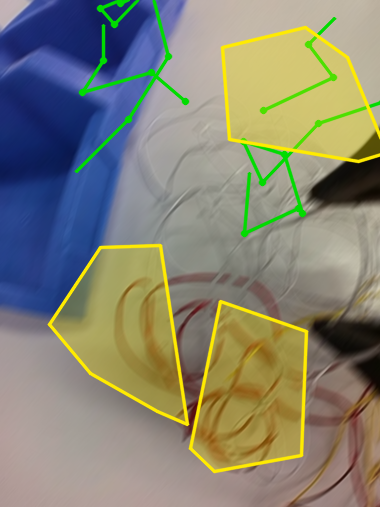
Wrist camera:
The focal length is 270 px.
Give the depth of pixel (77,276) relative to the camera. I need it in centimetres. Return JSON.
{"result_cm": 15.4}

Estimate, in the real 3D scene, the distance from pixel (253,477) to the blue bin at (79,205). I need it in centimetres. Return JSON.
{"result_cm": 20.2}

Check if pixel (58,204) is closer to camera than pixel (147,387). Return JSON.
{"result": false}

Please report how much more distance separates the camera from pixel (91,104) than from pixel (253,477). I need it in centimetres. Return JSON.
{"result_cm": 2.6}

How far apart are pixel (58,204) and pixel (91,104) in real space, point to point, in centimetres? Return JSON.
{"result_cm": 9.9}

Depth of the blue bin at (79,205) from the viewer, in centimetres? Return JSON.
{"result_cm": 15.1}

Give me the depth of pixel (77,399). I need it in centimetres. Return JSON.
{"result_cm": 17.3}

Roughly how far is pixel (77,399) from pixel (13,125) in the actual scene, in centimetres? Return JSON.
{"result_cm": 23.1}

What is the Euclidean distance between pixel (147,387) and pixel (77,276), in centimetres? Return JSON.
{"result_cm": 8.4}

